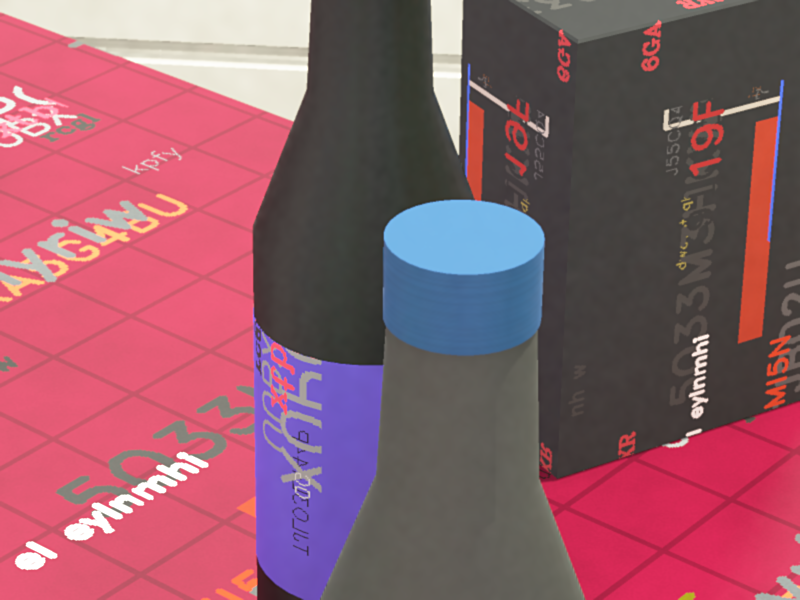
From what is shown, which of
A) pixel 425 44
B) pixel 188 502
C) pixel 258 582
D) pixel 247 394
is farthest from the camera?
pixel 247 394

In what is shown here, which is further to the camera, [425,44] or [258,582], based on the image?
[258,582]

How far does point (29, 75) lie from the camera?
1149 mm

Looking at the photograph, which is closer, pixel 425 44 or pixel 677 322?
pixel 425 44

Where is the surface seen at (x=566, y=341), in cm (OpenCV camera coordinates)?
(5.0, 1.3, 86.7)

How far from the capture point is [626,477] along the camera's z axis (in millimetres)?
893

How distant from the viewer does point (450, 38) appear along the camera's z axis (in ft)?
5.310

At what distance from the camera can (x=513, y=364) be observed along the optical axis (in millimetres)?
536

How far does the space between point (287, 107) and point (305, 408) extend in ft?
3.036

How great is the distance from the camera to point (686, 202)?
0.868m

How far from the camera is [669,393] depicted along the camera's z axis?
0.900 m

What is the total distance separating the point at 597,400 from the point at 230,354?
0.138m

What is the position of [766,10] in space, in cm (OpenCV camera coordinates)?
(10.9, -8.6, 85.2)

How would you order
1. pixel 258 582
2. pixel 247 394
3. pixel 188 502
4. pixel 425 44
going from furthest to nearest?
pixel 247 394
pixel 188 502
pixel 258 582
pixel 425 44

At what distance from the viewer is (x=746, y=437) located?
91.4 centimetres

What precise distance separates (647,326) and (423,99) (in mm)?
194

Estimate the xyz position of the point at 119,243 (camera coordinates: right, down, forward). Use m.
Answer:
(-0.100, -0.020, 1.024)

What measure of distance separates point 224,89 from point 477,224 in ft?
3.666

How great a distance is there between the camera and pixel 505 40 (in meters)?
0.853

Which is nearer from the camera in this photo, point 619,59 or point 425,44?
point 425,44

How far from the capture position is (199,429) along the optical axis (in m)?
0.914

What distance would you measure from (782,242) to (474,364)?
0.382m

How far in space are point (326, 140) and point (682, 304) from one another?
0.210 m
